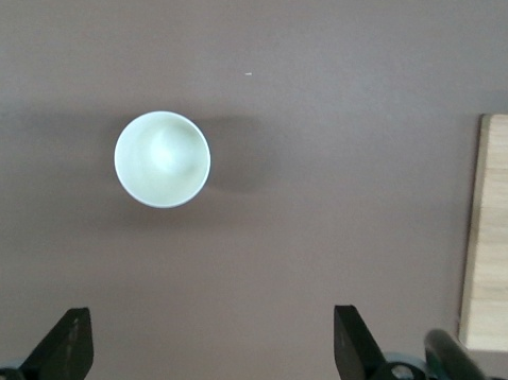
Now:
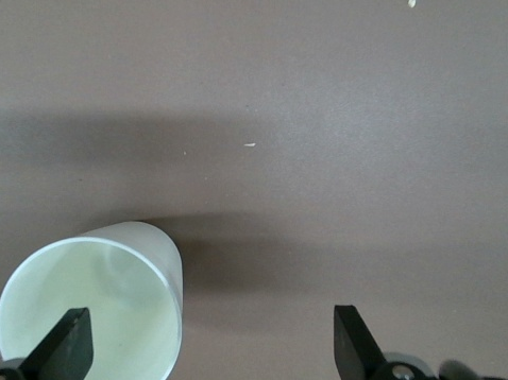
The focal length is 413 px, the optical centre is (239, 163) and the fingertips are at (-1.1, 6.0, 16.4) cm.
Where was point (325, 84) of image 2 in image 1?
[296, 35]
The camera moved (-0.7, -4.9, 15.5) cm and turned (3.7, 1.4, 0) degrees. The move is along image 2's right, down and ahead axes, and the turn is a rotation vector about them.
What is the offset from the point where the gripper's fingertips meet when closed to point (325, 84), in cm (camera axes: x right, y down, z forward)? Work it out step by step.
Match in image 1: (296, 35)
Lens distortion: small
Corrected for the turn = (296, 35) rotated by (-3.7, -1.4, 0) degrees = (285, 64)
Disparity in x = 285 - 325 = -40 px
Pixels from centre = 285 - 239 = 46 px
Depth = (focal length × move right - pixels from centre × move ahead) / disparity = (413 × (-0.7) - 46 × 15.5) / (-40) = (-289.1 - 713) / (-40) = -1002.1 / (-40) = 25.1 cm
Right of the camera = (x - centre x) × depth / focal length = (325 - 239) × 25.1 / 413 = 5.2 cm
Down from the camera = (y - centre y) × depth / focal length = (84 - 163) × 25.1 / 413 = -4.8 cm
From the fingertips = (right, down, depth) - fingertips = (5.2, -4.8, 25.1) - (-1.1, 6.0, 16.4) = (6.3, -10.8, 8.7) cm
Between the fingers? no
